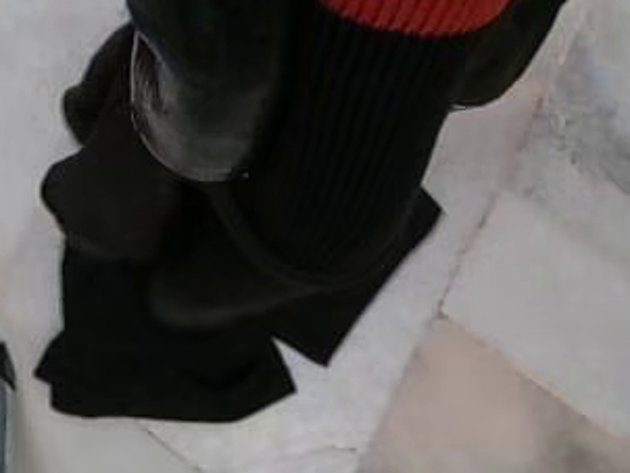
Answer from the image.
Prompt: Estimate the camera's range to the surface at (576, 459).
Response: 695 millimetres

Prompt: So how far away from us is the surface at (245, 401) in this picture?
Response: 650 millimetres

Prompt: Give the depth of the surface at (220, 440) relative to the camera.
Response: 655 millimetres

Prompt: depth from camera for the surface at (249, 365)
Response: 646 millimetres

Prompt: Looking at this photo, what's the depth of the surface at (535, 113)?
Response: 646 millimetres

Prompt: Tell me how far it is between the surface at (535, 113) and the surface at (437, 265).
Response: 139 millimetres

